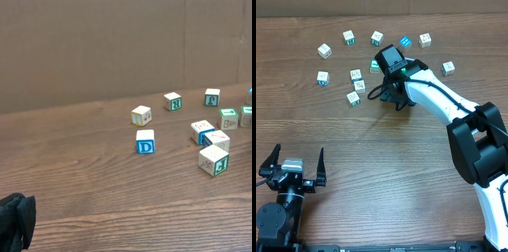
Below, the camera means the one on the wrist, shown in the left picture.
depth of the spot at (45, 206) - 0.323 meters
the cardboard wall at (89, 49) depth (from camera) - 0.579 meters
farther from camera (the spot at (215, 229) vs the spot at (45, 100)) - the spot at (45, 100)
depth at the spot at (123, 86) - 0.627 meters
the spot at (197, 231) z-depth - 0.253 meters
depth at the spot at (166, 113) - 0.505 meters
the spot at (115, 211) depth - 0.296 meters
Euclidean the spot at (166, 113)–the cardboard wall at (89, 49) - 0.257 meters
